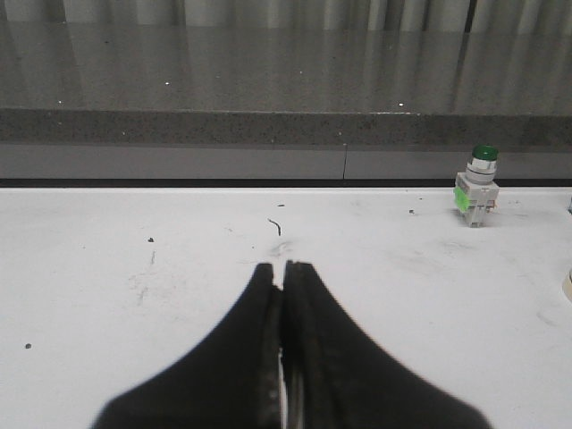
Input: point (97,348) or point (229,279) nearer to camera
Output: Point (97,348).
Input: I want the one farther from the camera, point (143,116) or point (168,311).
Output: Point (143,116).
Input: depth of point (287,297)
Use mm. Roughly is fine.
Output: Around 108 millimetres.
Input: Give me the depth of point (71,130). Use mm. Roughly is fine.
Output: Around 493 millimetres.
Input: Has point (441,224) got more than 970 millimetres of space between it and the camera?
Output: No.
Input: Distance between point (143,116) and point (71,130) please
Use mm. Roughly is fine.
Output: Around 83 millimetres.
